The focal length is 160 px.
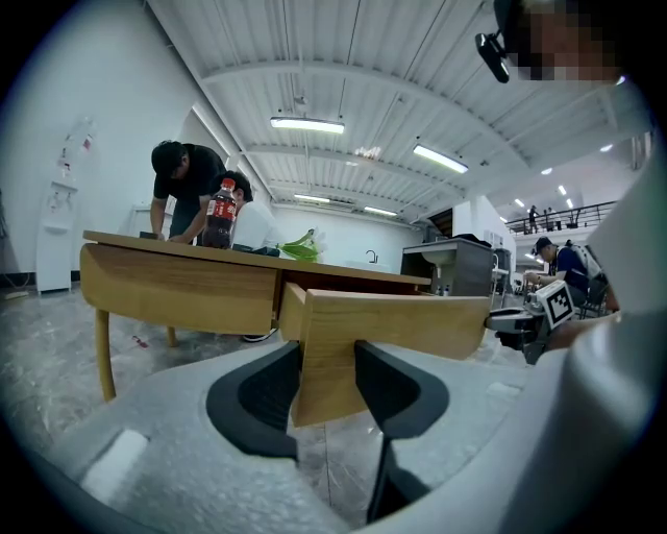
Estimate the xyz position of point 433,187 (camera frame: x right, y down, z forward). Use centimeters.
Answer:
(264.8, -197.3, 334.4)

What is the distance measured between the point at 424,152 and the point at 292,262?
10.348 feet

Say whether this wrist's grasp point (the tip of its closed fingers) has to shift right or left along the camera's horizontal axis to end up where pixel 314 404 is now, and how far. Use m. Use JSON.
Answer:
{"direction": "left", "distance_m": 0.020}

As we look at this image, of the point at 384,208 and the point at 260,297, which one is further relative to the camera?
the point at 384,208

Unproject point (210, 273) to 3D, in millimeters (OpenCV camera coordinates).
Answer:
(-175, 14, 200)

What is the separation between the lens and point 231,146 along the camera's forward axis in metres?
2.60

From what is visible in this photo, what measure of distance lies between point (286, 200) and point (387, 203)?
368.4 centimetres

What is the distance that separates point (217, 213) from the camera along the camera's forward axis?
27.9 cm

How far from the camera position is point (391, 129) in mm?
2140

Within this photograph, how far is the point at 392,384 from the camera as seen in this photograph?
0.220 ft

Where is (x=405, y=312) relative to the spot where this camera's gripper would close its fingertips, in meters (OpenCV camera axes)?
(0.053, -0.015, 0.005)

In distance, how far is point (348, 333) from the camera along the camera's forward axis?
0.333 feet

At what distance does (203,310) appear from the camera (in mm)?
201

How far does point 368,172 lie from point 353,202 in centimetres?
179.6

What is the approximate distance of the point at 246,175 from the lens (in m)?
3.65

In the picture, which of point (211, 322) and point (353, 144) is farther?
point (353, 144)

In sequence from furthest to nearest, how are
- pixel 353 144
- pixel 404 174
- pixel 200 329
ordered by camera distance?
pixel 404 174, pixel 353 144, pixel 200 329

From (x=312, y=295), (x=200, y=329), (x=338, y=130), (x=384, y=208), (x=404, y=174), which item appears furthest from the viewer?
(x=384, y=208)

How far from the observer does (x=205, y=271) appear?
0.646 feet

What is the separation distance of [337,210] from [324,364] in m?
5.99

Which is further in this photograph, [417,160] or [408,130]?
[417,160]

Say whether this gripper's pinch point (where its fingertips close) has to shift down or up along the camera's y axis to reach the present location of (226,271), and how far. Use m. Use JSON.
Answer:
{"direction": "up", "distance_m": 0.043}

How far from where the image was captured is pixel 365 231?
569.3 cm

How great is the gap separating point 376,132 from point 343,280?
10.652ft

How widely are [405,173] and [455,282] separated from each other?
10.787 ft

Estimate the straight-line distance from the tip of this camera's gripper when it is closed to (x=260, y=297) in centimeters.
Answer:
17.3

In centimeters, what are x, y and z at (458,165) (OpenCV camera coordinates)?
(234.6, -180.9, 209.8)
